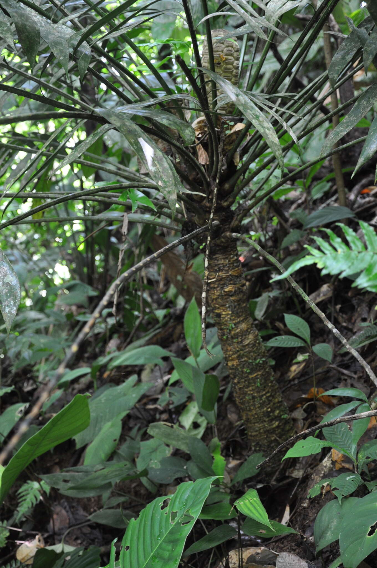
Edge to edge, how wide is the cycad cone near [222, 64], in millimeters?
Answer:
111 millimeters
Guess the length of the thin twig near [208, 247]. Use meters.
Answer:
0.556 meters
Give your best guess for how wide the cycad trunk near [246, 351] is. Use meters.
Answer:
0.125 meters
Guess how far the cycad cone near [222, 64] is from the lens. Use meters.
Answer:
1.567 meters
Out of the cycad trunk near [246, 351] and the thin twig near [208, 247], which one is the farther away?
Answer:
the cycad trunk
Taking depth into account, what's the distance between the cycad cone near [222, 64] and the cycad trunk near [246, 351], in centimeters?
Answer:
88.2 centimeters
